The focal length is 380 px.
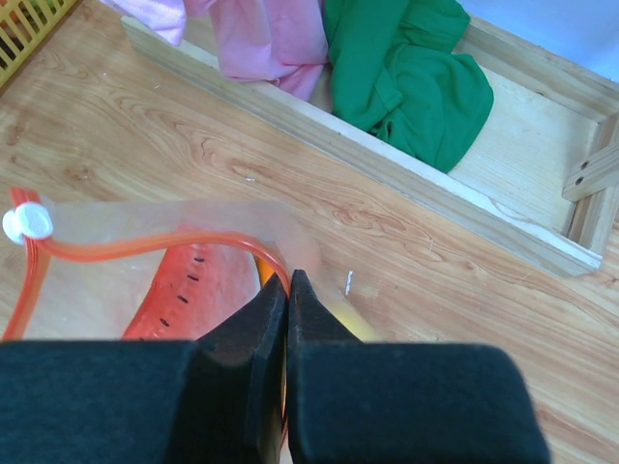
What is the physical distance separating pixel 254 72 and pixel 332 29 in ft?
0.382

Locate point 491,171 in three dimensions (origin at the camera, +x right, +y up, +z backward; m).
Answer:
(0.219, 0.069, -0.443)

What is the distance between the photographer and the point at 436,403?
0.097 feet

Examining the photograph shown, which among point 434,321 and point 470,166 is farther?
point 470,166

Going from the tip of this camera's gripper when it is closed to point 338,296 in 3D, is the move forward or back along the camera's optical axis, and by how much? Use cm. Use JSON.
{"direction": "forward", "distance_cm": 24.0}

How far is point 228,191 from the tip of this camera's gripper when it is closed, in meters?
0.283

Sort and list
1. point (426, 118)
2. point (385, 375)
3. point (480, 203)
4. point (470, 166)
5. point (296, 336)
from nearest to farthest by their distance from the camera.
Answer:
point (385, 375) < point (296, 336) < point (480, 203) < point (426, 118) < point (470, 166)

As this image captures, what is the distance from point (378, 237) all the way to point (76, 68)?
408 millimetres

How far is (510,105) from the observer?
18.65 inches

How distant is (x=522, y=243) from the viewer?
1.291 feet

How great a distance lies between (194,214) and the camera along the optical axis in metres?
0.402

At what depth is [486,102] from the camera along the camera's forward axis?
0.455 metres

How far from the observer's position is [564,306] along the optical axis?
40.7cm

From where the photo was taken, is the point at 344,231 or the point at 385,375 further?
the point at 344,231

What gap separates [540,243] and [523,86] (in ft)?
0.756

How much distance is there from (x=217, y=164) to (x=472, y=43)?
350 mm

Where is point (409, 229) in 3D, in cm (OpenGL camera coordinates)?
(11.4, 0.0, -41.8)

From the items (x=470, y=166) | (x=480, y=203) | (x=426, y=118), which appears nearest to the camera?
(x=480, y=203)

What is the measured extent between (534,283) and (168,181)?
418mm

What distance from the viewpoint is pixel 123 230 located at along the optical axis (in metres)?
0.387

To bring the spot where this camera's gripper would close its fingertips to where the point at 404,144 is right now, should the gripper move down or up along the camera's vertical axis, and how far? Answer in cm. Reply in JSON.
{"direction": "up", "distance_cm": 10.8}

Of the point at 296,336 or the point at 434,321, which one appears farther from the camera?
the point at 434,321

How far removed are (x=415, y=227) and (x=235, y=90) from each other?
0.828 ft

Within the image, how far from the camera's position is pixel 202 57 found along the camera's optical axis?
15.82 inches

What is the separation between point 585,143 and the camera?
46.8 cm

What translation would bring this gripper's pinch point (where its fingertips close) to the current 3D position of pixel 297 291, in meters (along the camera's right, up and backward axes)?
(0.004, 0.001, 0.034)

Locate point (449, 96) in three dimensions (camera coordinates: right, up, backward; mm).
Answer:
(173, 162, -453)
